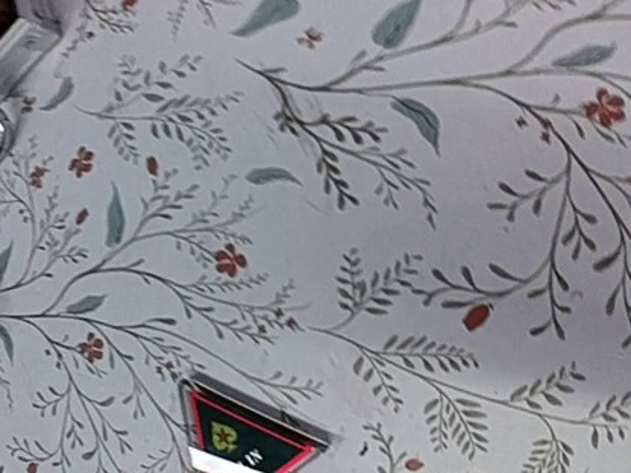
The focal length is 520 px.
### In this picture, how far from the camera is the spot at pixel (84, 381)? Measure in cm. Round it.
~23 cm.

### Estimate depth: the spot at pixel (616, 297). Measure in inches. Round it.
~6 in.

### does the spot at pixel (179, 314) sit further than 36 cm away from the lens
No.

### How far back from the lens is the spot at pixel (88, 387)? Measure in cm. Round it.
~23 cm.

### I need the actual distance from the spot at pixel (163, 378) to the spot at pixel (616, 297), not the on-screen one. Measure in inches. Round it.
~7 in.

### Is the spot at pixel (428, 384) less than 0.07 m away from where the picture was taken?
No.

